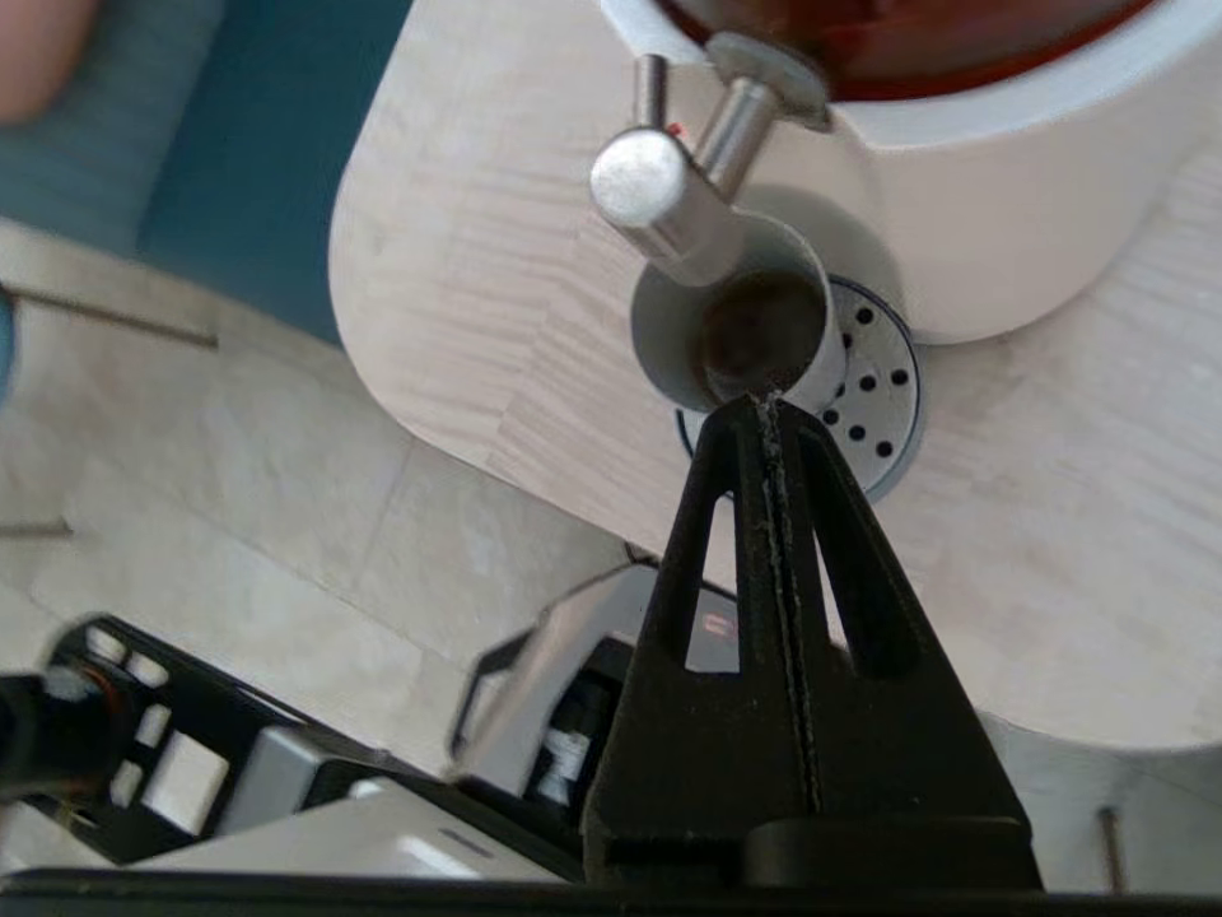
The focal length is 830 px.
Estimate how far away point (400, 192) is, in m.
0.54
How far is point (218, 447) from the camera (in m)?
1.58
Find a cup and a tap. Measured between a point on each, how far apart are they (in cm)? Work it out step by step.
Cup: at (736, 335), depth ≈ 32.1 cm
Tap: at (662, 186), depth ≈ 19.1 cm
Gap across the image ≈ 2.9 cm
Depth gap = 32.1 − 19.1 = 13.0 cm
Distance = √(gap across the image² + depth gap²) = √(2.9² + 13.0²) = 13.3 cm
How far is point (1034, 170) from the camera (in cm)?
22.3
